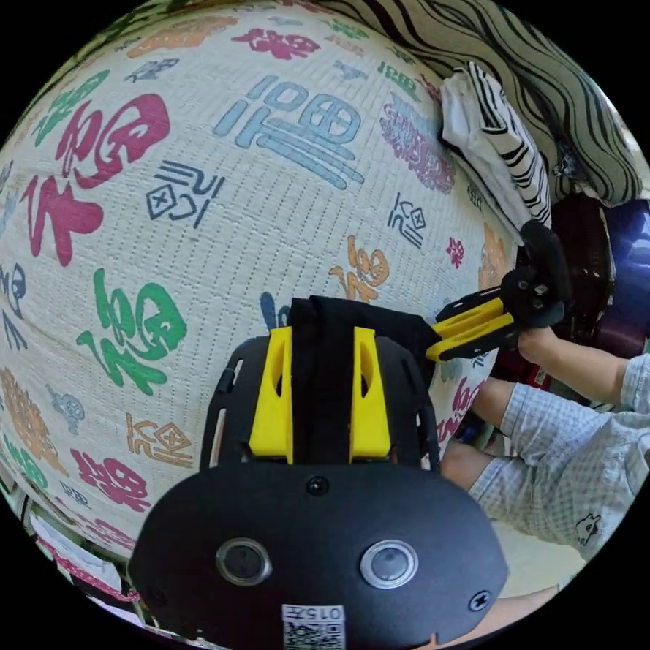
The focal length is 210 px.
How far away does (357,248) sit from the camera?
0.220 meters

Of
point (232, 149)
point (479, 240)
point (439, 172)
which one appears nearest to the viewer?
point (232, 149)

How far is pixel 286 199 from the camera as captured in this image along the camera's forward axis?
0.587ft

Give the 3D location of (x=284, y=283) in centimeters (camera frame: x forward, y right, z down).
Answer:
(19.4, -4.0, -4.0)

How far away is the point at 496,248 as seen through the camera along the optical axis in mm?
376

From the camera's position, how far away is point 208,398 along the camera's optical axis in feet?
0.584

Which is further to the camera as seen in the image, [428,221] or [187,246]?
[428,221]

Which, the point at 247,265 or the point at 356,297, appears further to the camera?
the point at 356,297

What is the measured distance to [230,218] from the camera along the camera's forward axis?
162 millimetres

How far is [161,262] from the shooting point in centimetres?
14.3

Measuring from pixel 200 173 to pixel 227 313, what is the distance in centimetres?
14.0

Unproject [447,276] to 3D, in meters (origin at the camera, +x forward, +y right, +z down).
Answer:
(0.298, 0.202, -0.079)

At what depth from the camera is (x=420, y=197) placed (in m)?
0.248

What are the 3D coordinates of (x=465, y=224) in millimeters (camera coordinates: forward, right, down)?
(303, 263, -188)

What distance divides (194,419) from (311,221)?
0.798 ft

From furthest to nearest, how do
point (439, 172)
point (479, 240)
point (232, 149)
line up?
1. point (479, 240)
2. point (439, 172)
3. point (232, 149)

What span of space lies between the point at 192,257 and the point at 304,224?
0.112m

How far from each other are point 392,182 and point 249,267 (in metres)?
0.215

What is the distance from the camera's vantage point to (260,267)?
7.16 inches

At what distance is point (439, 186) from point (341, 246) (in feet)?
0.750

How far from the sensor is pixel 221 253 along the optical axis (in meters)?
0.165

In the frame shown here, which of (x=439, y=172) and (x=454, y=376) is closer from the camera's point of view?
(x=439, y=172)

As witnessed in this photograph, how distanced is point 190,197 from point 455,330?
338 mm
